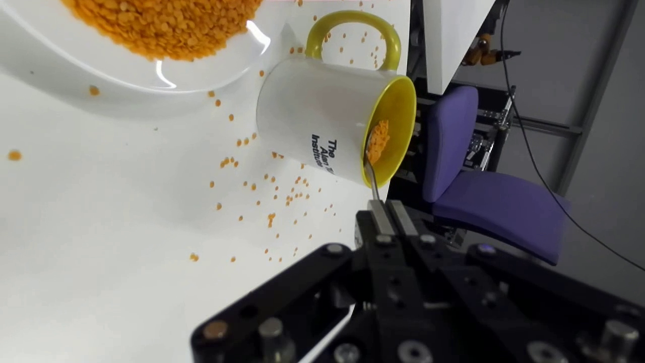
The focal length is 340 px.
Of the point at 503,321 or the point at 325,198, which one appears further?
the point at 325,198

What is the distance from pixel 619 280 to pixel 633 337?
112.02 inches

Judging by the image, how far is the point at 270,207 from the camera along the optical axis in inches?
12.47

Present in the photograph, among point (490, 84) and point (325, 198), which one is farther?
point (490, 84)

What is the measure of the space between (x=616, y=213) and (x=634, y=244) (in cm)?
21.4

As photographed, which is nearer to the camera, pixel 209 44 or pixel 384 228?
pixel 384 228

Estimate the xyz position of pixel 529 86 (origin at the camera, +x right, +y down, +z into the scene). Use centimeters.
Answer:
(159.2, -70.5, 258.6)

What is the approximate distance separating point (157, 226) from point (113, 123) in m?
0.073

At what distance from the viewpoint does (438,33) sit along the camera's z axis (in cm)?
46.2

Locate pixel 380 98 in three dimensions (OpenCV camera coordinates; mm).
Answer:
(38, -51, 211)

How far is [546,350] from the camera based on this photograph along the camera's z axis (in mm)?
71

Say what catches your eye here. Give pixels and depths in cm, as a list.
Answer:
- white mug (318, 110): 23.0 cm
- spoon (373, 181): 23.3 cm

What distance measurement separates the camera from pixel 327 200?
1.322 ft

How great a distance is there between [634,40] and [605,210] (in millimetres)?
1144

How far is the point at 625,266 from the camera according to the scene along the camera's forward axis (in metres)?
2.168

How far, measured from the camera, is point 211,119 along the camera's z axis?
0.230 m

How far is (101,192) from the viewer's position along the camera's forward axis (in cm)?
18.6

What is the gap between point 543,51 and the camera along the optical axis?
2.554 metres
